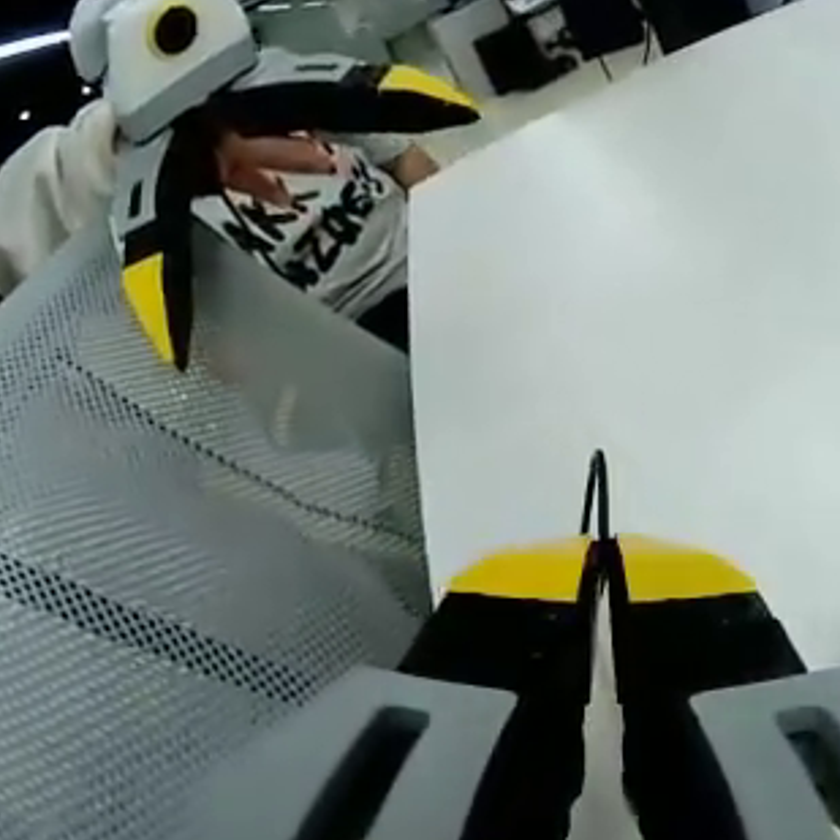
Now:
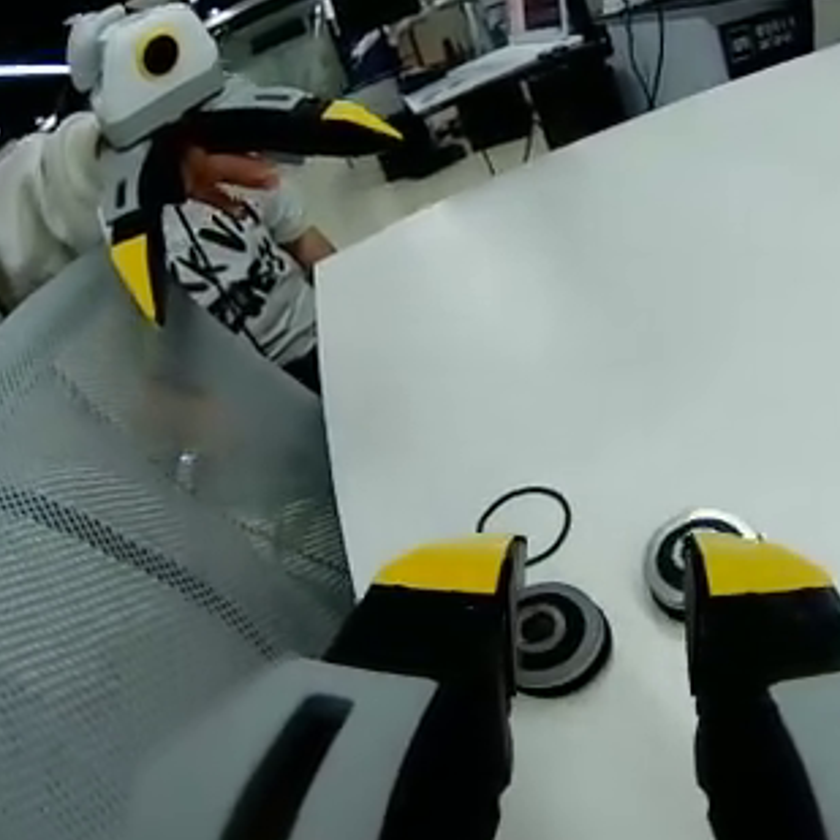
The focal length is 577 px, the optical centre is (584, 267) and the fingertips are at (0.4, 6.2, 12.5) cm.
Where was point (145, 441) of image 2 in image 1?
[182, 431]
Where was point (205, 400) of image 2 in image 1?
[255, 381]
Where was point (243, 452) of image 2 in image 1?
[310, 427]
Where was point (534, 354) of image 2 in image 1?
[642, 286]
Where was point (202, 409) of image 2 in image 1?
[253, 390]
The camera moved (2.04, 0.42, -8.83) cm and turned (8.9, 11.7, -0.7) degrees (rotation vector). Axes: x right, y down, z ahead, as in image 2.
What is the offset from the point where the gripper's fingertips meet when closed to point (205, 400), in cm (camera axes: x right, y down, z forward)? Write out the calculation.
In image 1: (255, 381)
Lens distortion: too large to triangulate
Estimated depth ≈ 26.9 cm
Right of the camera ≈ -21.5 cm
Down from the camera ≈ 7.6 cm
From the fingertips = (right, down, depth) - fingertips = (-21.5, 7.6, 26.9) - (0.4, 6.2, 12.5) = (-21.9, 1.4, 14.4) cm
Between the fingers? no
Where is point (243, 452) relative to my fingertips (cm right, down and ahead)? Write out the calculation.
In image 1: (310, 427)
Lens distortion: too large to triangulate
Estimated depth ≈ 26.9 cm
Right of the camera ≈ -19.0 cm
Down from the camera ≈ 10.4 cm
From the fingertips = (right, down, depth) - fingertips = (-19.0, 10.4, 26.9) - (0.4, 6.2, 12.5) = (-19.4, 4.2, 14.4) cm
Between the fingers? no
